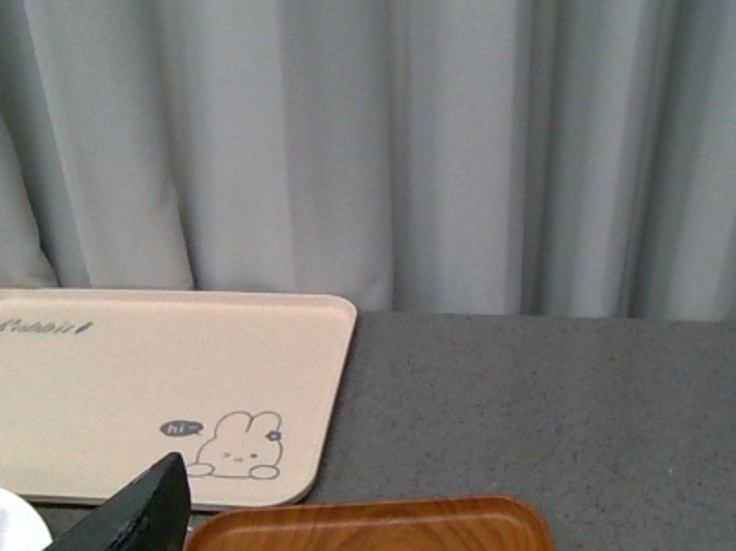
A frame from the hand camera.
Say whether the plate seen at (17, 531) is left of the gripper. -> yes
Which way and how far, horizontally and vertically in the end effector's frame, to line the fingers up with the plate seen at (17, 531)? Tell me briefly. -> Move 23.7 cm left and 25.0 cm down.
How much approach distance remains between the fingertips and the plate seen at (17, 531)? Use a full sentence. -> In the gripper's forward direction, the gap from the tips to the plate seen at (17, 531) measures 21.8 cm.
